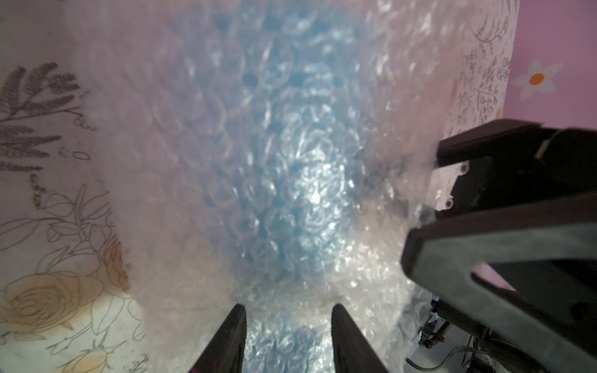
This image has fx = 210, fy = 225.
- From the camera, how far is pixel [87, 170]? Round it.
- about 0.09 metres
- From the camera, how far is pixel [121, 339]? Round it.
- about 0.11 metres
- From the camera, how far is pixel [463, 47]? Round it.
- about 0.26 metres
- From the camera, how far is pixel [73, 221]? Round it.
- about 0.09 metres
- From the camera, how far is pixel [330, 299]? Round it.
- about 0.17 metres
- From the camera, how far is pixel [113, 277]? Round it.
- about 0.10 metres
